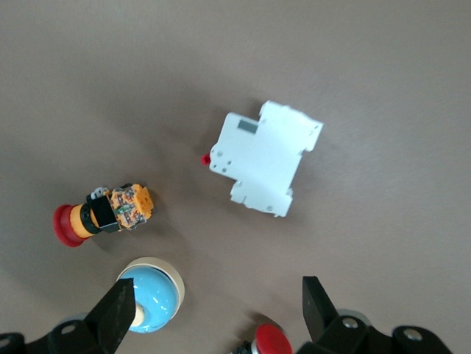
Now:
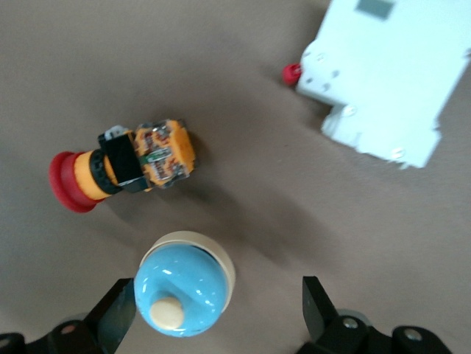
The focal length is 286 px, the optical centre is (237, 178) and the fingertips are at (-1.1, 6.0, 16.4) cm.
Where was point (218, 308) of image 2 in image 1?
[170, 311]
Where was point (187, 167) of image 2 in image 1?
[145, 216]
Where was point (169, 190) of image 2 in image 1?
[136, 229]
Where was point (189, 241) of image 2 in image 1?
[150, 264]
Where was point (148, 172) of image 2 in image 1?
[119, 219]
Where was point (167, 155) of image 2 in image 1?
[132, 208]
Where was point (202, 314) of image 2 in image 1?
[158, 315]
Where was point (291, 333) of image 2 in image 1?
[225, 326]
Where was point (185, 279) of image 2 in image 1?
[147, 291]
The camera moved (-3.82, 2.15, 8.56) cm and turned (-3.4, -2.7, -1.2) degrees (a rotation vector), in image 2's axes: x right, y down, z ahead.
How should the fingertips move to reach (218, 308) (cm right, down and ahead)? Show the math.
Match in image 1: (170, 311)
Lens distortion: small
With the camera's turn undone = (170, 311) rotated by (3.4, 2.7, 1.2) degrees = (183, 288)
Shift in x = 183 - 218 = -35 px
Pixels from centre = 183 - 237 = -54 px
Depth = (focal length * move right - pixels from centre * move ahead) / shift = (286 * (-3.82) - (-54) * 8.56) / (-35) = (-1092.52 - (-462.24)) / (-35) = -630.28 / (-35) = 18.0 cm
Right of the camera = (x - centre x) * depth / focal length = (218 - 237) * 18.0 / 286 = -1.2 cm
Down from the camera = (y - centre y) * depth / focal length = (308 - 178) * 18.0 / 286 = 8.2 cm
Offset = (right, down, depth) - fingertips = (-1.2, 8.2, 18.0) - (-1.1, 6.0, 16.4) = (-0.1, 2.2, 1.6) cm
Would the fingertips close on that exact spot? no
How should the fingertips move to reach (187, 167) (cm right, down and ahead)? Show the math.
Match in image 1: (145, 216)
Lens distortion: small
With the camera's turn undone = (145, 216) rotated by (3.4, 2.7, 1.2) degrees = (160, 197)
Shift in y = 197 - 167 = 30 px
Pixels from centre = 197 - 178 = 19 px
Depth = (focal length * move down - pixels from centre * move ahead) / shift = (286 * 2.15 - 19 * 8.56) / 30 = (614.9 - 162.64) / 30 = 452.26 / 30 = 15.1 cm
Right of the camera = (x - centre x) * depth / focal length = (187 - 237) * 15.1 / 286 = -2.6 cm
Down from the camera = (y - centre y) * depth / focal length = (167 - 178) * 15.1 / 286 = -0.6 cm
Offset = (right, down, depth) - fingertips = (-2.6, -0.6, 15.1) - (-1.1, 6.0, 16.4) = (-1.5, -6.6, -1.3) cm
Would the fingertips close on that exact spot? no
